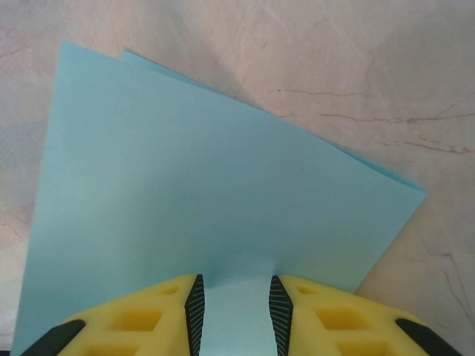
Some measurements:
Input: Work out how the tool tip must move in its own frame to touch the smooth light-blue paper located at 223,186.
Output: 0.5 cm to the left; 3.2 cm up; 0.9 cm forward.
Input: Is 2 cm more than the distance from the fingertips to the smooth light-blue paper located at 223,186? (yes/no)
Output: No.
